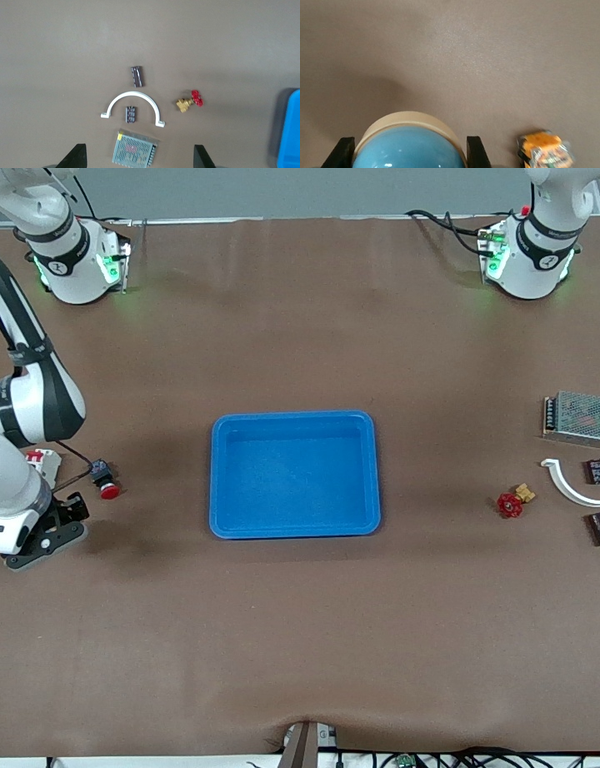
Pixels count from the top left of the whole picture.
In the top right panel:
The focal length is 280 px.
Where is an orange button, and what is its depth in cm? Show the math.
Location: (544, 155)
Edge pixels: (520, 159), (569, 150)
Size in pixels = sqrt((569 - 520)^2 + (159 - 150)^2) = 50 px
Physical size: about 3.9 cm
Depth = focal length * physical size / size in pixels = 280 * 3.9 / 50 = 21.8 cm
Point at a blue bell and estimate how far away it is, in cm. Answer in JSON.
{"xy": [409, 165], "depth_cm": 11.6}
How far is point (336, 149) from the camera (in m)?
0.140
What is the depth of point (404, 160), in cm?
11.7
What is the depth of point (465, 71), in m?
0.228
